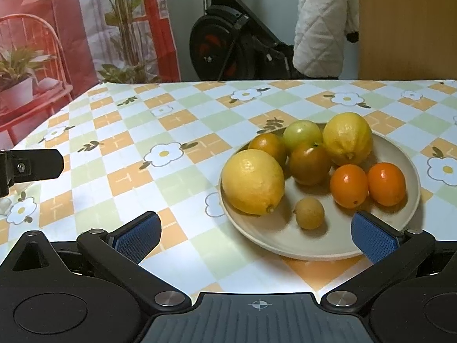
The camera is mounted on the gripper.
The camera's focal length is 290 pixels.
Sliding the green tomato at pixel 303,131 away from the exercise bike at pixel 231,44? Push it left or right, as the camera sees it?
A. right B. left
A
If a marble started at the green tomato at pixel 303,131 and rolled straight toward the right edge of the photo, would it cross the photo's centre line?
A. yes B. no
B
